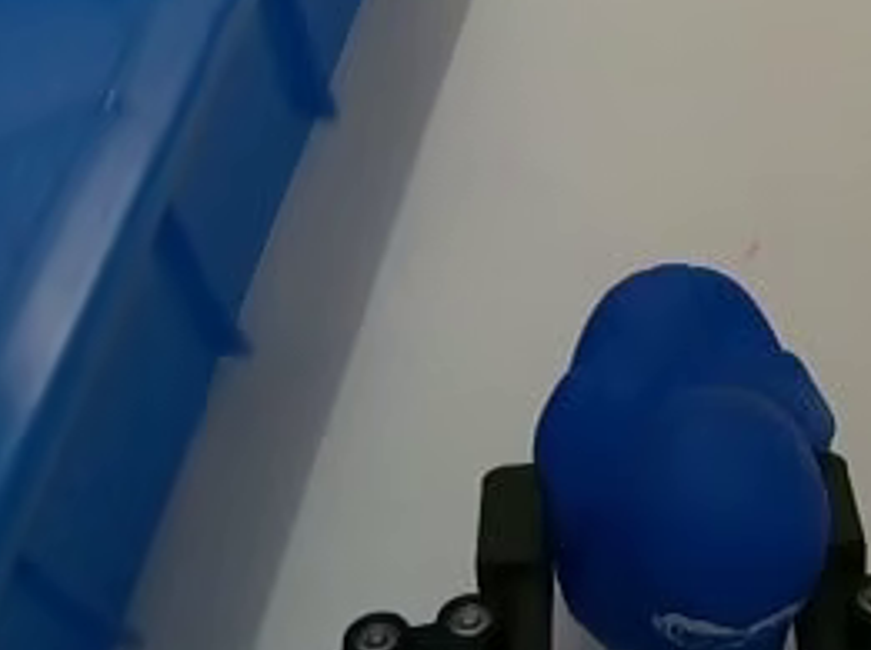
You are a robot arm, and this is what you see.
Input: To grasp the blue toy, what opening width is needed?
Output: approximately 3.7 cm
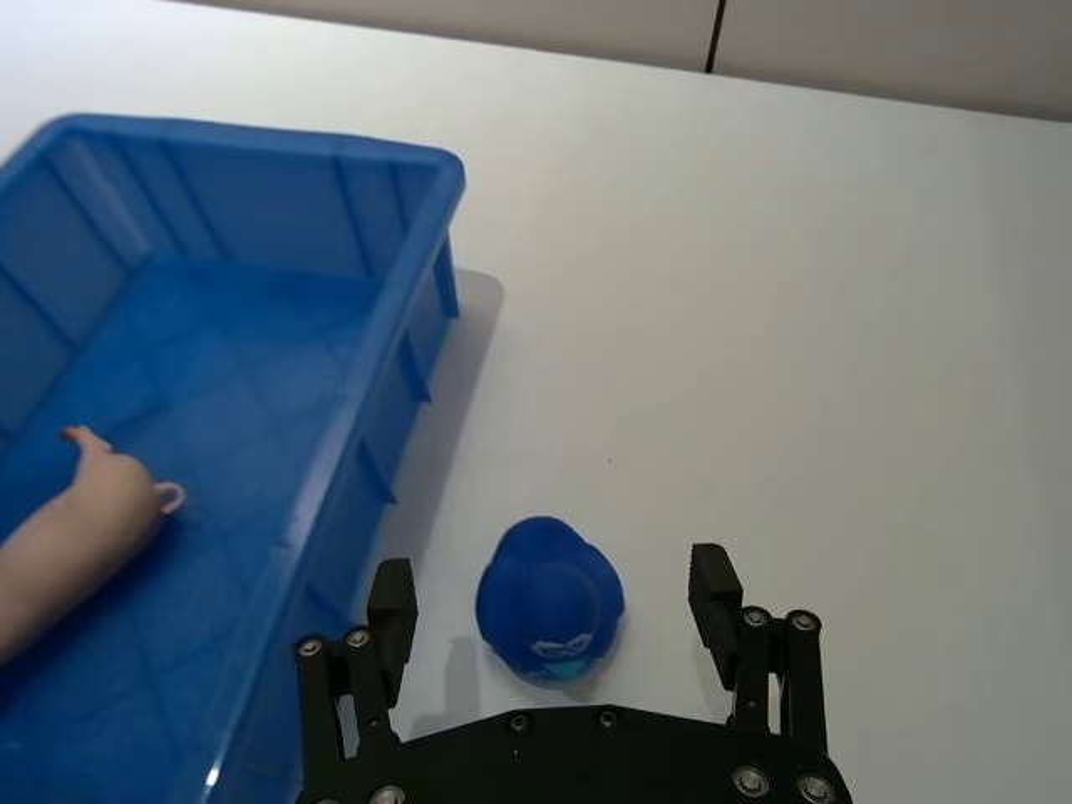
Input: To grasp the small blue toy, what opening width is needed?
Output: approximately 4.7 cm
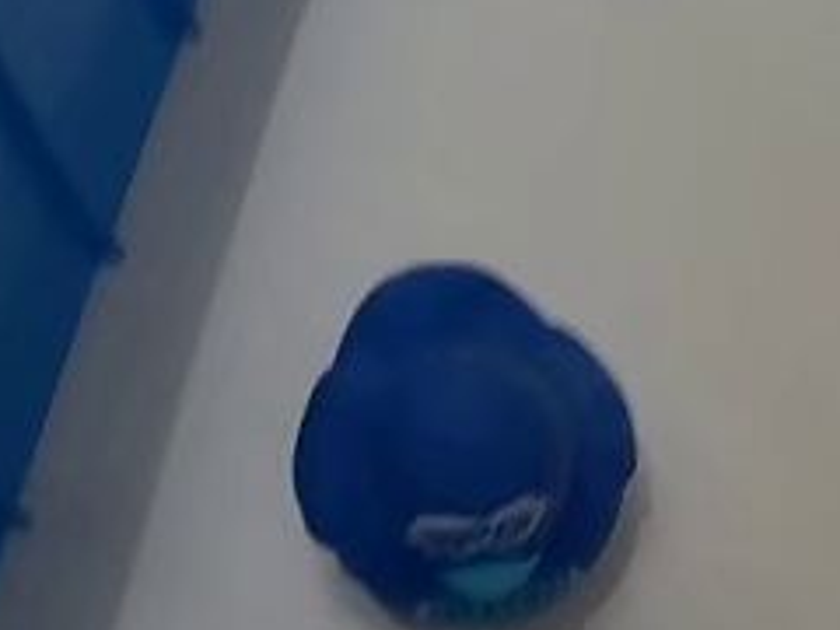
Input: To grasp the small round blue toy, what opening width is needed?
Output: approximately 4.6 cm
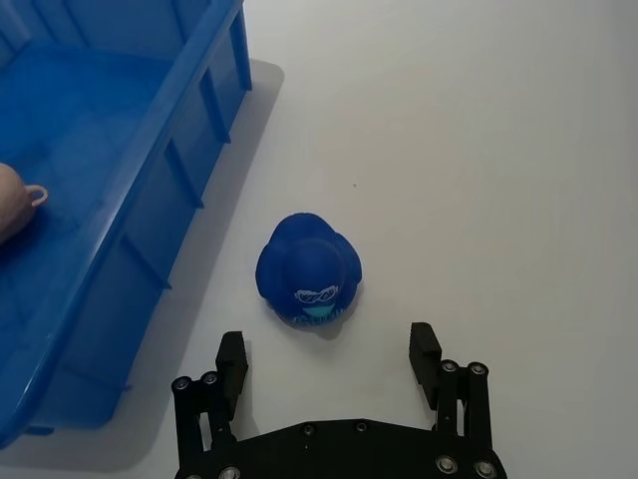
Input: To grasp the round blue toy, what opening width is needed?
Output: approximately 4.6 cm
